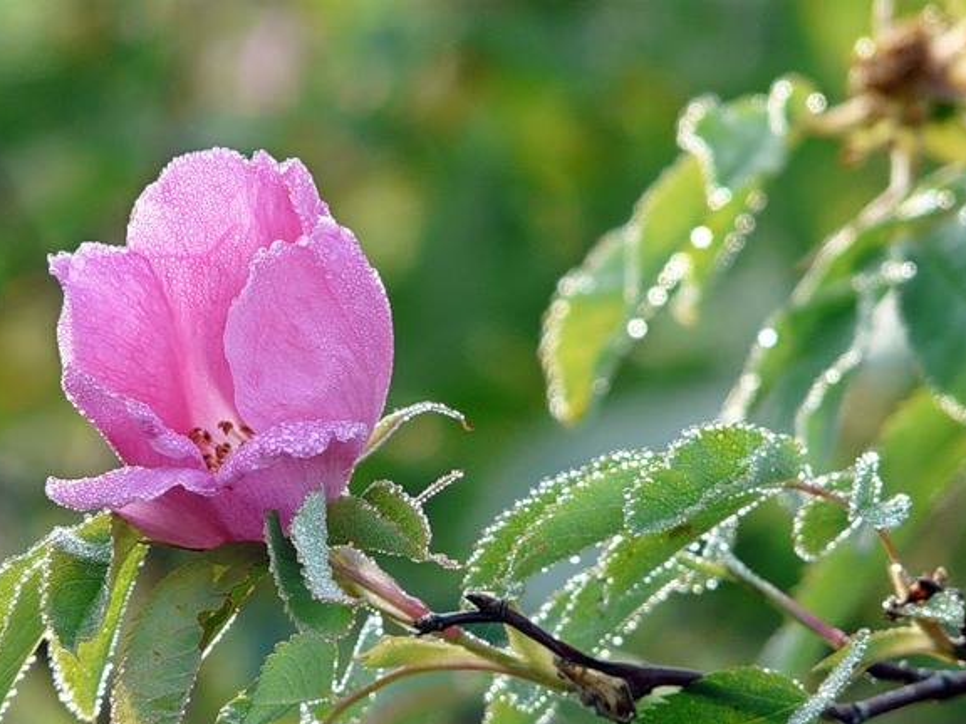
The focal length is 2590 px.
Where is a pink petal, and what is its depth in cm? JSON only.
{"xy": [230, 493], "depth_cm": 22.5}
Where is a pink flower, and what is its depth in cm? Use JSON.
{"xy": [223, 351], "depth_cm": 23.3}
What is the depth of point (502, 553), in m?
0.239
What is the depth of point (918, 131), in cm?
32.0
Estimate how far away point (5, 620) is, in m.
0.232
